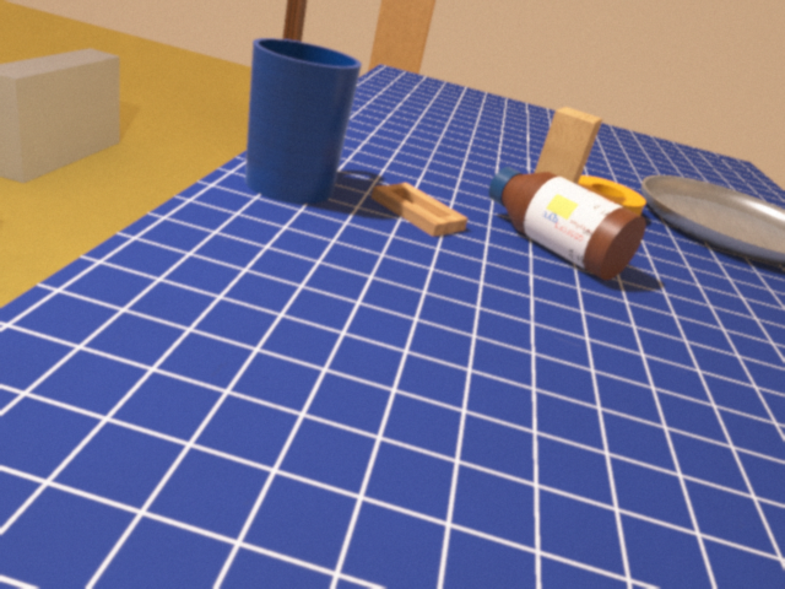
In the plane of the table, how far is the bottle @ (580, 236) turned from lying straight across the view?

about 49 deg

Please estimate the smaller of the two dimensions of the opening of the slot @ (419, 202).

about 18 mm

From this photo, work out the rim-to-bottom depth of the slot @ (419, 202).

about 7 mm

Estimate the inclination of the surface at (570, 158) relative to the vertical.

about 0 deg

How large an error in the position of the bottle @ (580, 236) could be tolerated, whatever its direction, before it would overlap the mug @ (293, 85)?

about 122 mm

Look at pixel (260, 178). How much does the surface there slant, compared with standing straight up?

about 3 deg

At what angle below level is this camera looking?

about 29 deg

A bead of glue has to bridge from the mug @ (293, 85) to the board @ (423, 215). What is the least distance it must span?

about 30 mm

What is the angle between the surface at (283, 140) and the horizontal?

about 88 deg

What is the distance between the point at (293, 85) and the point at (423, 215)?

about 128 mm

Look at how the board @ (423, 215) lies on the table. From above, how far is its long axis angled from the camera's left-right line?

about 47 deg

